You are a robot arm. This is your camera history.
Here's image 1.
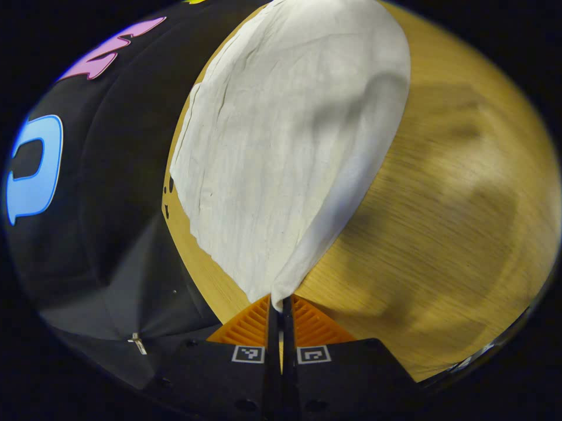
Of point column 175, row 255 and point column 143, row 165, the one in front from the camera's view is point column 143, row 165.
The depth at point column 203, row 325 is 23.6 in.
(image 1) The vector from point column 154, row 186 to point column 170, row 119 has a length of 11.2 in.
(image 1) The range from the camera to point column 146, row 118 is 16.5 in.
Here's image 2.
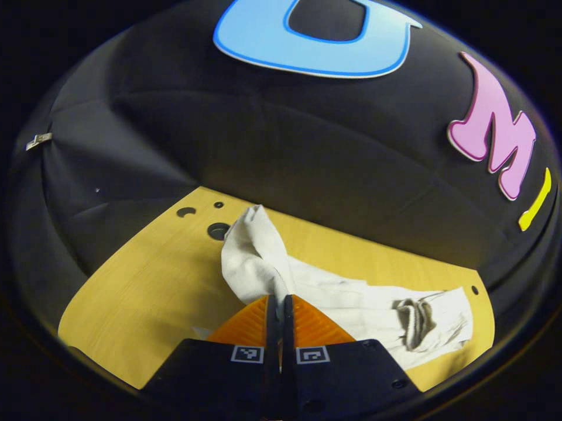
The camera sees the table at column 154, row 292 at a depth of 8.4 in.
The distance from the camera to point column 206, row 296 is 9.5 in.
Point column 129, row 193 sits 15.8 in from the camera.
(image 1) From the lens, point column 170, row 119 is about 19.6 in away.
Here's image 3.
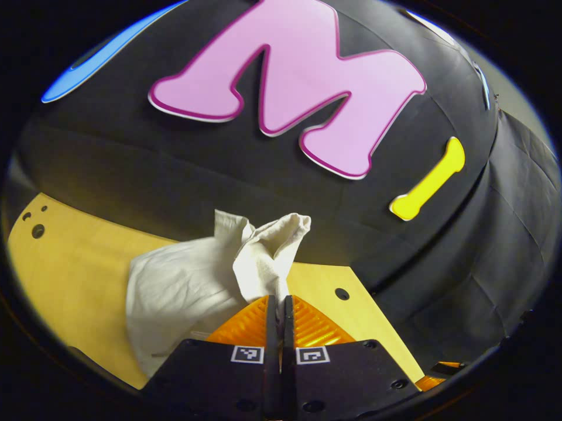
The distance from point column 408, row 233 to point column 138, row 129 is 28.2 in.
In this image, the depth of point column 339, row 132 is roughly 9.5 in.
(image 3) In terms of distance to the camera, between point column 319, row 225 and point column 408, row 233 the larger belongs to point column 408, row 233.
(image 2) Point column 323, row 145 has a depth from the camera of 11.4 in.
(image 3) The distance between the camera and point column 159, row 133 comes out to 7.8 in.
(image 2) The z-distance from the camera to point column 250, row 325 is 3.5 in.
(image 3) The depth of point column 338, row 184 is 12.6 in.
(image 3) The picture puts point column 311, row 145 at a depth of 10.0 in.
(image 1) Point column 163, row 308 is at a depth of 21.1 in.
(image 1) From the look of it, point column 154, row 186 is 22.8 in from the camera.
